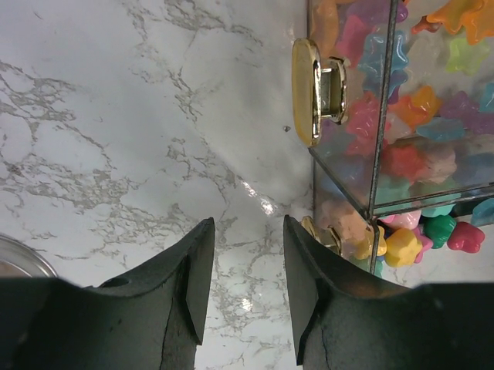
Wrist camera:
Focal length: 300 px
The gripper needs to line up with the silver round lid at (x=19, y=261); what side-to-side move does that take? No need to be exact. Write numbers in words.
Left one hundred twenty-one millimetres
